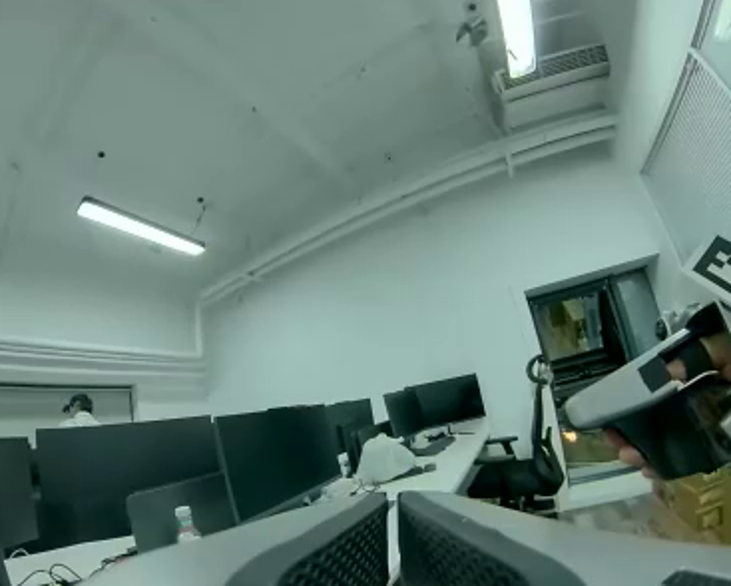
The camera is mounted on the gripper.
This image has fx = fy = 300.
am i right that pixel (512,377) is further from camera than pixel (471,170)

no

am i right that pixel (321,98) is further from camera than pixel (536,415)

yes

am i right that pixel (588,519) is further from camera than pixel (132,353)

no

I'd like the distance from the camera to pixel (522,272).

7.6 ft

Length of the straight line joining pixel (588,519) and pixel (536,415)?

3.3 ft

